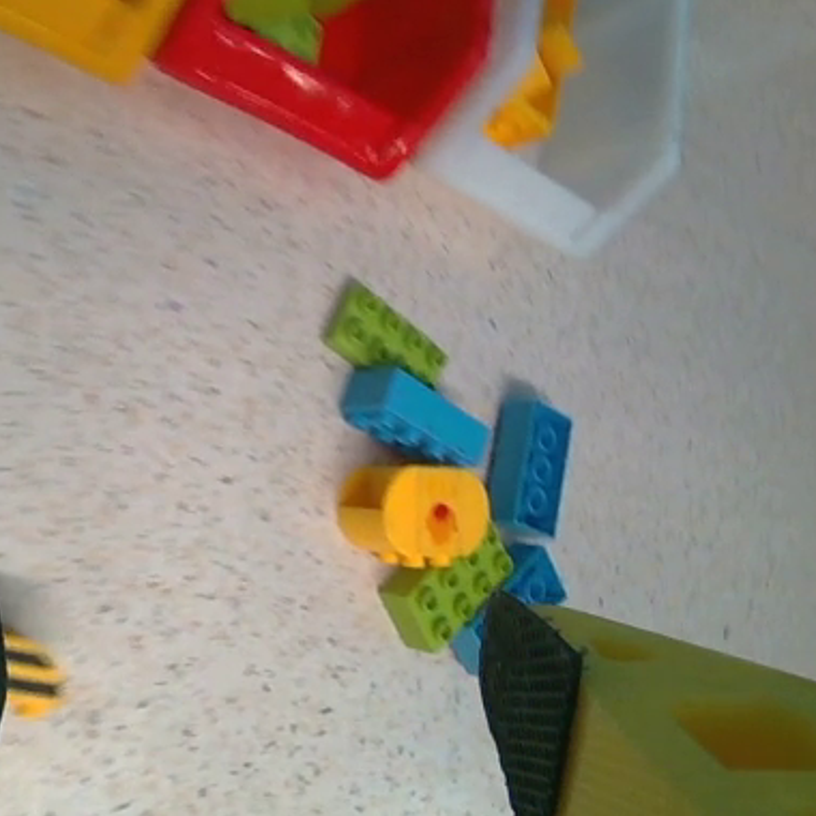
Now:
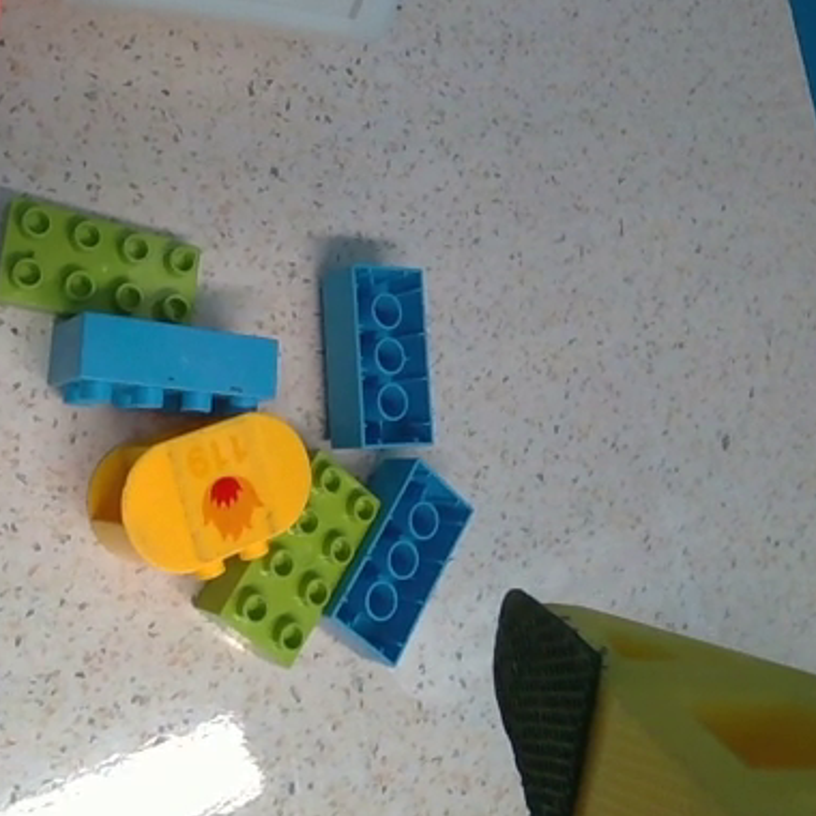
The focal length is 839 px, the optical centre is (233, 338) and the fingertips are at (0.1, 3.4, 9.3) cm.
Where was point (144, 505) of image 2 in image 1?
[398, 502]
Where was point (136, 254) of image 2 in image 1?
[414, 343]
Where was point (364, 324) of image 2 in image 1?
[533, 442]
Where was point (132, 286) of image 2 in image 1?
[407, 363]
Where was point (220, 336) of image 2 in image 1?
[460, 412]
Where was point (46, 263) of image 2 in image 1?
[368, 329]
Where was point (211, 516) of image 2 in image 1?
[429, 525]
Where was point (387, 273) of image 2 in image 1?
[552, 414]
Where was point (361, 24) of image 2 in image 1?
[578, 248]
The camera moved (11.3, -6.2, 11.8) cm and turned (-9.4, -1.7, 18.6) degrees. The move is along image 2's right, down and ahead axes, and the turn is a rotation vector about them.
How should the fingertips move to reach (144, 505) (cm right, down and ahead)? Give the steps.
In image 1: (398, 502)
Lens distortion: small
Corrected for the turn = (398, 502) rotated by (9.4, 1.7, -18.6) degrees = (443, 301)
Parallax in x = 443 − 144 = 299 px
Pixels from centre = 443 − 233 = 210 px
Depth = (focal length × move right − pixels from centre × move ahead) / parallax = (839 × 11.3 − 210 × 11.8) / 299 = (9480.7 − 2478) / 299 = 7002.7 / 299 = 23.4 cm
Right of the camera = (x − centre x) × depth / focal length = (144 − 233) × 23.4 / 839 = -2.5 cm
Down from the camera = (y − centre y) × depth / focal length = (505 − 338) × 23.4 / 839 = 4.7 cm
Offset = (right, down, depth) − fingertips = (-2.5, 4.7, 23.4) − (0.1, 3.4, 9.3) = (-2.6, 1.3, 14.1) cm
If I closed now, would that point be between the fingertips? no
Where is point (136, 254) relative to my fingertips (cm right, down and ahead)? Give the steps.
In image 1: (414, 343)
Lens distortion: small
Corrected for the turn = (414, 343) rotated by (9.4, 1.7, -18.6) degrees = (413, 142)
Parallax in x = 413 − 136 = 277 px
Pixels from centre = 413 − 233 = 180 px
Depth = (focal length × move right − pixels from centre × move ahead) / parallax = (839 × 11.3 − 180 × 11.8) / 277 = (9480.7 − 2124) / 277 = 7356.7 / 277 = 26.6 cm
Right of the camera = (x − centre x) × depth / focal length = (136 − 233) × 26.6 / 839 = -3.1 cm
Down from the camera = (y − centre y) × depth / focal length = (254 − 338) × 26.6 / 839 = -2.7 cm
Offset = (right, down, depth) − fingertips = (-3.1, -2.7, 26.6) − (0.1, 3.4, 9.3) = (-3.2, -6.1, 17.3) cm
If I closed now, would that point be between the fingertips? no
